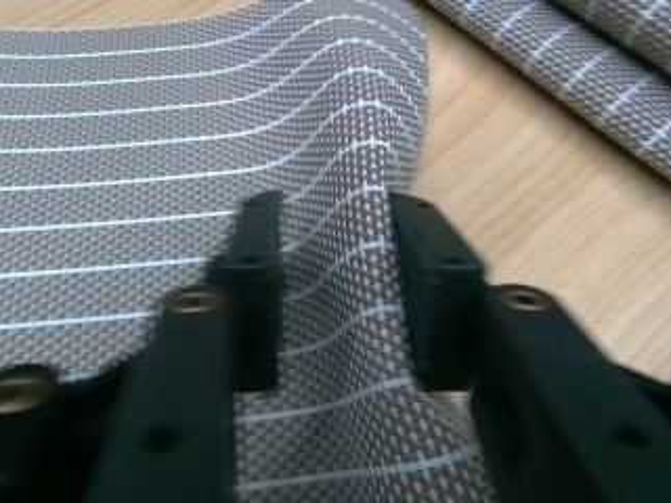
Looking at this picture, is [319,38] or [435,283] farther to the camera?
[319,38]

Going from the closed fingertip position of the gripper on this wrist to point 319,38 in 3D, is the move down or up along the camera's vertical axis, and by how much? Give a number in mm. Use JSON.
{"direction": "up", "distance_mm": 57}

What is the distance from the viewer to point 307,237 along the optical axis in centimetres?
10.7

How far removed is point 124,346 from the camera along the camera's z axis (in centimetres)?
9.8

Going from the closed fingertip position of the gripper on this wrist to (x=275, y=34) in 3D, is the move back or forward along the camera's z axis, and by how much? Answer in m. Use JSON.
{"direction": "forward", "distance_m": 0.038}

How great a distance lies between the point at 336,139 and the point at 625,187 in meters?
0.087

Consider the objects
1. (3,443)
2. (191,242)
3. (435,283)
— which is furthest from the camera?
(191,242)

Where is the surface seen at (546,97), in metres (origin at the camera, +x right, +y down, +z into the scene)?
(0.067, -0.049, 0.148)

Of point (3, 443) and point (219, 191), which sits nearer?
point (3, 443)

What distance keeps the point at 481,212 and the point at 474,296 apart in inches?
2.19

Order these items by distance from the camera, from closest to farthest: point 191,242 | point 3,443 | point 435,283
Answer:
point 3,443 < point 435,283 < point 191,242

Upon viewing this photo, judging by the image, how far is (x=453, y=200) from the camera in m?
0.131

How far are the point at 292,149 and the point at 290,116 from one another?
0.012m

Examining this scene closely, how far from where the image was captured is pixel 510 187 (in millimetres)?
133

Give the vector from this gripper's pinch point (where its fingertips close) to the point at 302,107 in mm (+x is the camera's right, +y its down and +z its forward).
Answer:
(-7, -35, 17)

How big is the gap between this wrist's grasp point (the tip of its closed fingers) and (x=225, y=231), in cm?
2.7

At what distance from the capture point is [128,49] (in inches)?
5.82

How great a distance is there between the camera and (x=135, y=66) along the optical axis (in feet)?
0.472

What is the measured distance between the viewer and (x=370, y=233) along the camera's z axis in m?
0.096

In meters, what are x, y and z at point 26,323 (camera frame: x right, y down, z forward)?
(-0.071, 0.017, 0.099)

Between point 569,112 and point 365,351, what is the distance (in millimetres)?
109

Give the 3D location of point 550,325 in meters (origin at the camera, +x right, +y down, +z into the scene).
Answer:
(0.032, 0.011, 0.071)

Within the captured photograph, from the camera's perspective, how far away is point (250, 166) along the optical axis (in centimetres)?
12.5

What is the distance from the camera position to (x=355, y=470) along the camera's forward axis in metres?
0.086

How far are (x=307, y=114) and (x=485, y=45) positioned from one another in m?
0.075

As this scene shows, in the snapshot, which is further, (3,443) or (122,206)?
(122,206)
